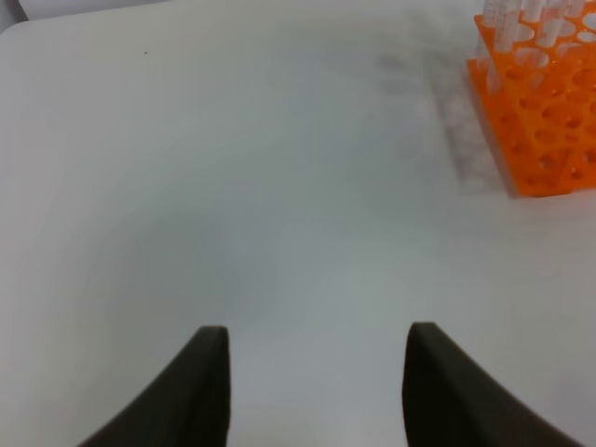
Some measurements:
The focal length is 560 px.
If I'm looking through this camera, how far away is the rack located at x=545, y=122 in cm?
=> 38.6 cm
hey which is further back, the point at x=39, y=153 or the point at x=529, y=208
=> the point at x=39, y=153
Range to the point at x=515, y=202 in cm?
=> 41.7 cm
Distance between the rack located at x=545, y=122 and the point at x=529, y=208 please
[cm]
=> 6.3 cm
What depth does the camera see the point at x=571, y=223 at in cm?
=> 40.2 cm
